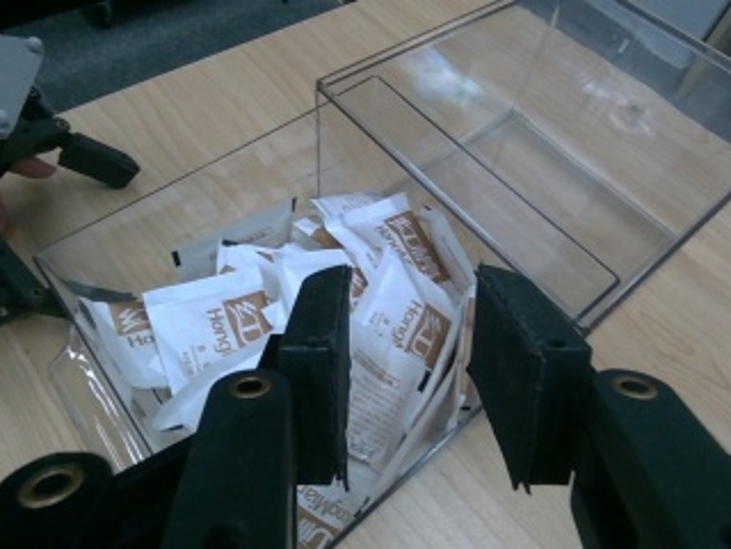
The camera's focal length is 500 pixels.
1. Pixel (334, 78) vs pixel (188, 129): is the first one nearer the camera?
yes
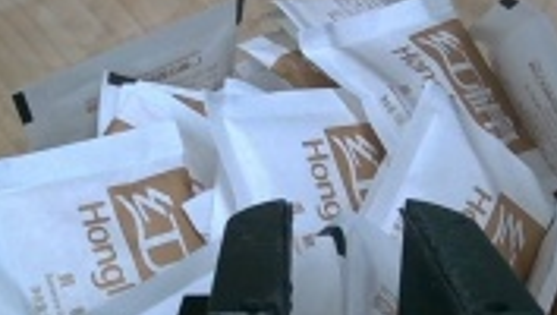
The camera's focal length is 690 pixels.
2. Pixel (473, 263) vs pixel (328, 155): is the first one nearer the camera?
yes
